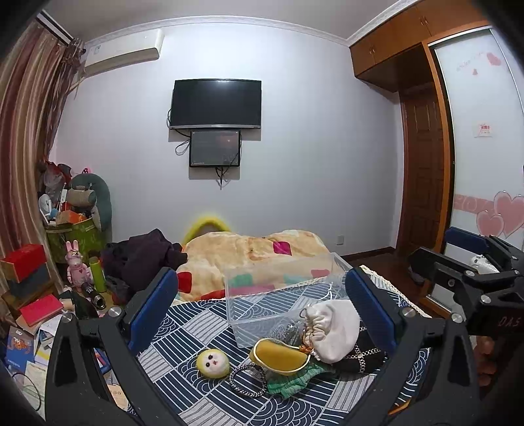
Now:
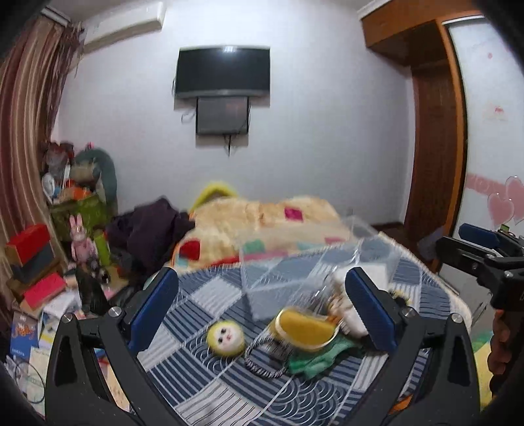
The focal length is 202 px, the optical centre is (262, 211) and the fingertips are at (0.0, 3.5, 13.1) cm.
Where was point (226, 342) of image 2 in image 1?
[213, 366]
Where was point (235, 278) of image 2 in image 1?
[223, 309]
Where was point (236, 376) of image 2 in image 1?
[222, 395]
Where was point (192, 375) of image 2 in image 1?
[183, 394]
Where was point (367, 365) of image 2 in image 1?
[340, 388]
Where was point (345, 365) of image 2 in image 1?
[318, 388]
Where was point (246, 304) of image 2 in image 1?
[231, 335]
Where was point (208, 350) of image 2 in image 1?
[197, 373]
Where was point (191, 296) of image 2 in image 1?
[183, 325]
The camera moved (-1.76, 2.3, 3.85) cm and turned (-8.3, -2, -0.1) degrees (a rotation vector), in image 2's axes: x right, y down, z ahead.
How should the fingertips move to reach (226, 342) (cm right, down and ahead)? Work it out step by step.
Match in image 1: (213, 366)
Lens distortion: too large to triangulate
Depth: about 20.8 cm
Right of the camera: about -4.4 cm
Down from the camera: about 16.1 cm
From the fingertips = (right, down, depth) - fingertips = (-4.4, 16.1, 20.8) - (0.0, 3.5, 13.1) = (-4.4, 12.6, 7.7) cm
Between the fingers? no
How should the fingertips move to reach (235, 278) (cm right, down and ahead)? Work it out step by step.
Match in image 1: (223, 309)
Lens distortion: too large to triangulate
Depth: about 37.4 cm
Right of the camera: about -5.2 cm
Down from the camera: about 12.8 cm
From the fingertips = (right, down, depth) - fingertips = (-5.2, 12.8, 37.4) - (0.0, 3.5, 13.1) = (-5.2, 9.3, 24.3) cm
Between the fingers? no
